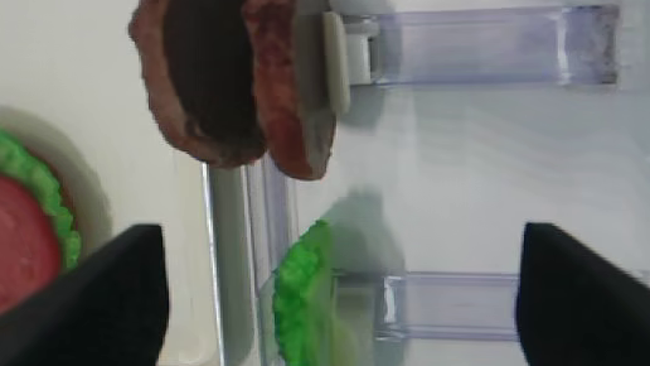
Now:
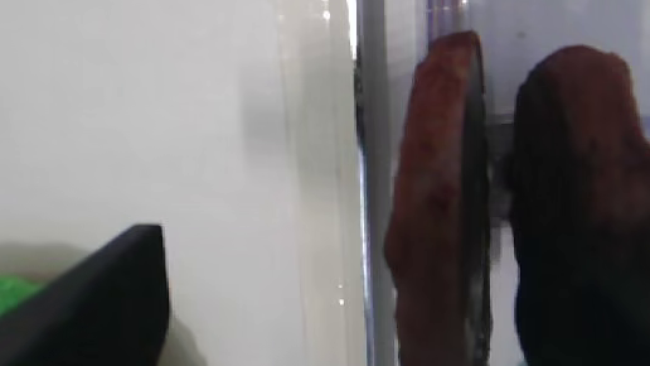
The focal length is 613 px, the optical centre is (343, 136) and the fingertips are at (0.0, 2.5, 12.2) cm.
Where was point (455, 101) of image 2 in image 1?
out of view
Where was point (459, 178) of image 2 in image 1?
out of view
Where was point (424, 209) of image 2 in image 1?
[147, 3]
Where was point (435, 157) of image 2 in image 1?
out of view
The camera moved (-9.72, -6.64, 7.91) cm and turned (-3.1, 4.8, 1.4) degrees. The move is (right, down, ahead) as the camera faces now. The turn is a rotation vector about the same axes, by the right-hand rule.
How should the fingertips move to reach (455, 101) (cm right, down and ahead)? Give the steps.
Same point in image 1: out of view, so can't triangulate
Estimated depth ~ 12.6 cm
Right of the camera = (x - centre x) * depth / focal length = (455 - 343) * 12.6 / 613 = 2.3 cm
Down from the camera = (y - centre y) * depth / focal length = (101 - 136) * 12.6 / 613 = -0.7 cm
From the fingertips = (right, down, depth) - fingertips = (2.3, -0.7, 12.6) - (0.0, 2.5, 12.2) = (2.3, -3.2, 0.4) cm
Between the fingers? no
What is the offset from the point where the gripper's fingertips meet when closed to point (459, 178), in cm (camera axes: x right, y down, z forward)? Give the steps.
Same point in image 1: out of view, so can't triangulate
Estimated depth ~ 11.6 cm
Right of the camera = (x - centre x) * depth / focal length = (459 - 343) * 11.6 / 613 = 2.2 cm
Down from the camera = (y - centre y) * depth / focal length = (178 - 136) * 11.6 / 613 = 0.8 cm
From the fingertips = (right, down, depth) - fingertips = (2.2, 0.8, 11.6) - (0.0, 2.5, 12.2) = (2.2, -1.7, -0.6) cm
Between the fingers? no
